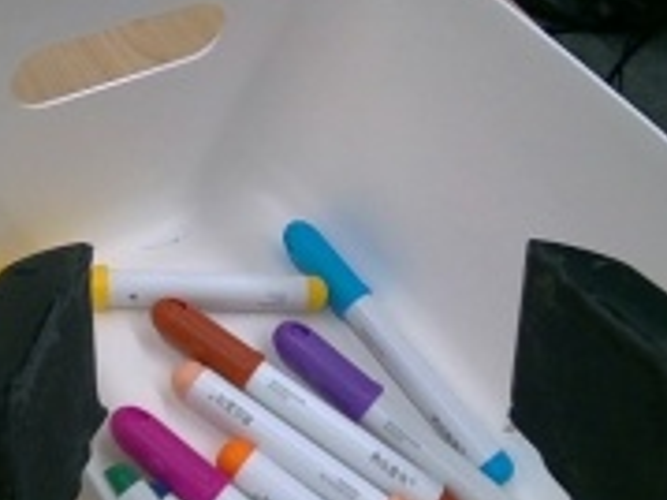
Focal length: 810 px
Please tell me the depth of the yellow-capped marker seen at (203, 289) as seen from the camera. Roughly 322 millimeters from the viewpoint.
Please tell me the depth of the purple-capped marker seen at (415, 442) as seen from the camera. Roughly 309 millimeters from the viewpoint.
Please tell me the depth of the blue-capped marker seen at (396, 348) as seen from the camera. Roughly 329 millimeters from the viewpoint.
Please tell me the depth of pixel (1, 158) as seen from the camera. Roughly 268 millimeters from the viewpoint.
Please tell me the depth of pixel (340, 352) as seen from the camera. Roughly 336 millimeters from the viewpoint.
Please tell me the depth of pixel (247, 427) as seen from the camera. Roughly 290 millimeters from the viewpoint.
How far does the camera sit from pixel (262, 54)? It's roughly 317 millimeters from the lens.
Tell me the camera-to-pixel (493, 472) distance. It's roughly 311 millimeters from the lens.
